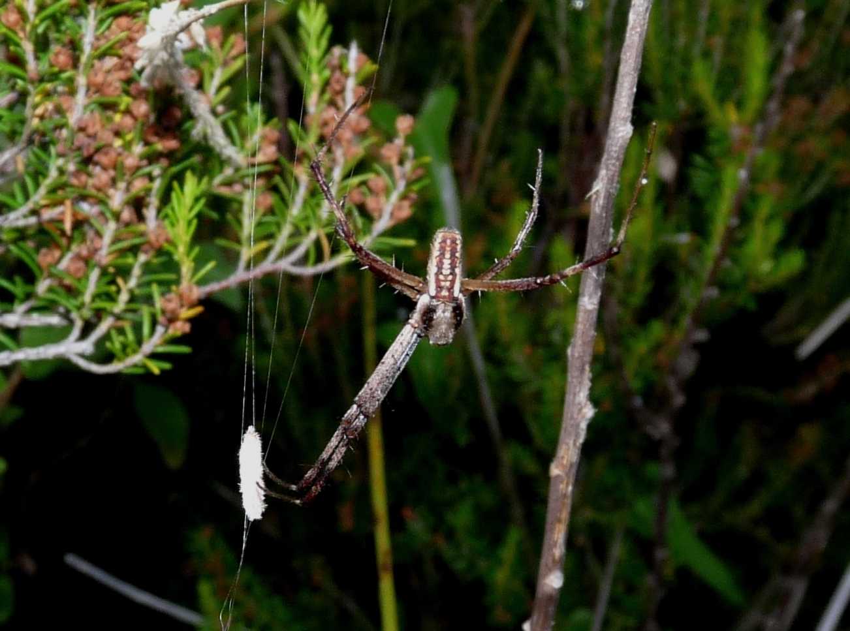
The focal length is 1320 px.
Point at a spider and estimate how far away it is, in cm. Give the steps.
Location: (427, 310)
Endpoints: (264, 490), (655, 126)
Size in the image = sqrt((655 - 264)^2 + (490 - 126)^2) = 534 px
Actual size: about 5.5 cm
Depth = focal length * actual size / size in the image = 1320 * 5.5 / 534 = 13.6 cm
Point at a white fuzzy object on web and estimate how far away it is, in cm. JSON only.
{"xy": [252, 475], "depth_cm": 11.9}
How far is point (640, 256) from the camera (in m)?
0.184
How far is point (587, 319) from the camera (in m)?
0.114
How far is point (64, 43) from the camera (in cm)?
12.1
